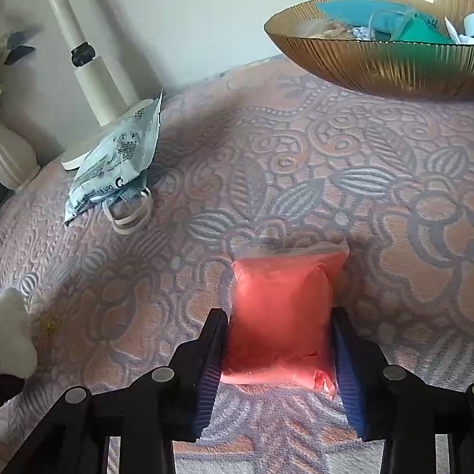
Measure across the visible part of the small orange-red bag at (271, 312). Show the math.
Real span ~ 3.8 cm
Endpoints: (232, 309), (329, 318)
Span in the image = sqrt((329 - 232)**2 + (318 - 309)**2) = 97 px
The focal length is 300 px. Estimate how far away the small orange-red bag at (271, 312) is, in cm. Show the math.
Distance = focal length * real span / span in the image = 300 * 3.8 / 97 = 11.8 cm
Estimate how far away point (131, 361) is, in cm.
13.7
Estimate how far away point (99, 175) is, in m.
0.208
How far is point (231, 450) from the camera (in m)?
0.099
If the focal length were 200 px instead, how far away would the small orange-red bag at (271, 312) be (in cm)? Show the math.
Distance = focal length * real span / span in the image = 200 * 3.8 / 97 = 7.8 cm
